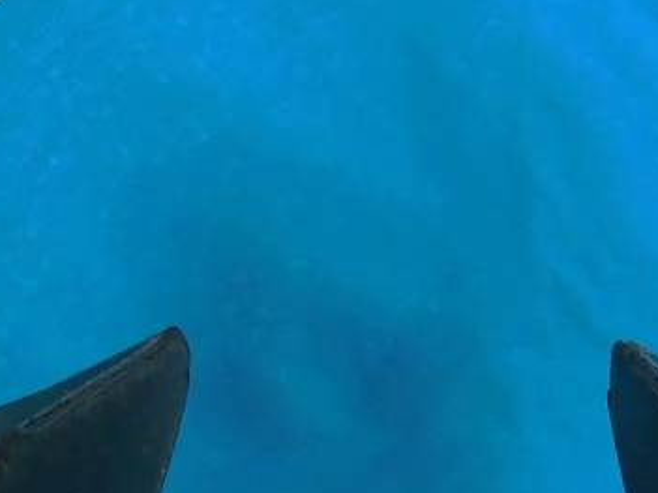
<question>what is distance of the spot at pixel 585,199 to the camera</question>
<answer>That's 10.1 inches.</answer>
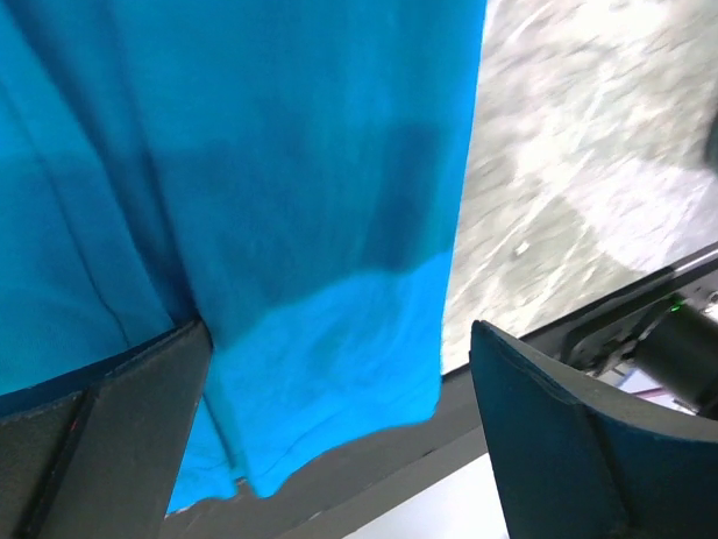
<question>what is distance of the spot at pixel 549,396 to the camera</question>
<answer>That's 3.4 inches.</answer>
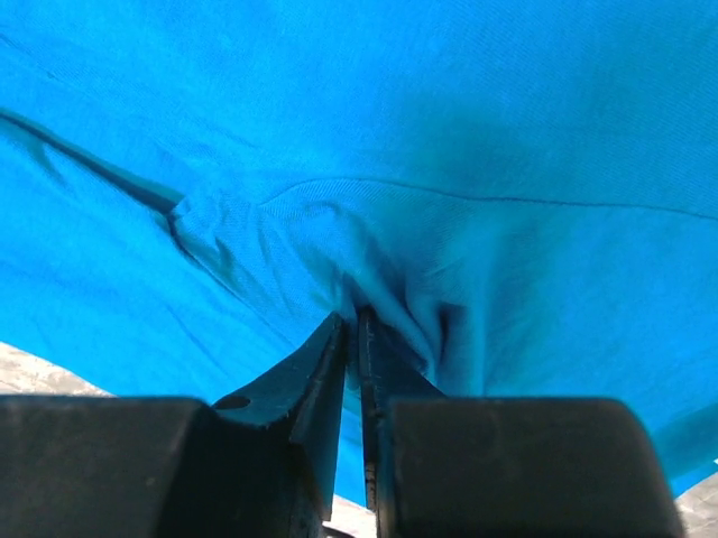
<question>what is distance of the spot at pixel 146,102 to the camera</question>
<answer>That's 4.4 inches.</answer>
